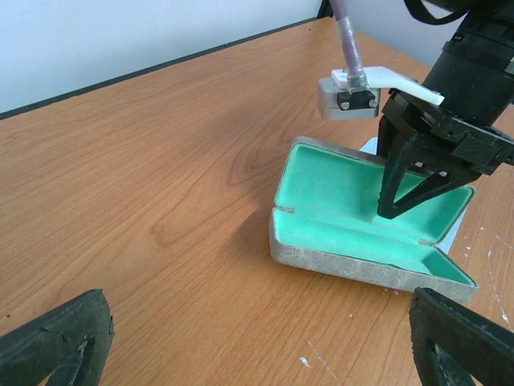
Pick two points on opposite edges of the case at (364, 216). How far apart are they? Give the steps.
Real size ~ 15.8 cm
Endpoints: (275, 196), (444, 235)
Apparent size = sqrt((444 - 275)**2 + (235 - 196)**2) = 173 px
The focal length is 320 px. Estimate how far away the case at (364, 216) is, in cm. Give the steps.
Distance = focal length * real size / apparent size = 320 * 15.8 / 173 = 29.2 cm
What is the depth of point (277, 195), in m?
0.267
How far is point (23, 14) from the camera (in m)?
0.293
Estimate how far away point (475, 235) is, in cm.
34.0
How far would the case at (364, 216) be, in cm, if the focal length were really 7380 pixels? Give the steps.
Distance = focal length * real size / apparent size = 7380 * 15.8 / 173 = 674.0 cm
